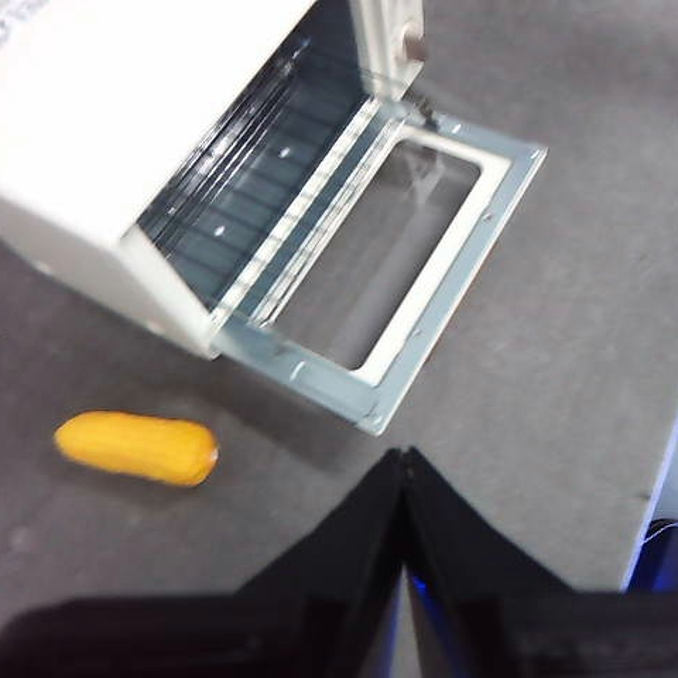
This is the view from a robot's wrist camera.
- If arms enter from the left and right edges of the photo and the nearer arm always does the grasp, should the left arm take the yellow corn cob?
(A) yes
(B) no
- A
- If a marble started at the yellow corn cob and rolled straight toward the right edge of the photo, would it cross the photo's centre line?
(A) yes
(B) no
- A
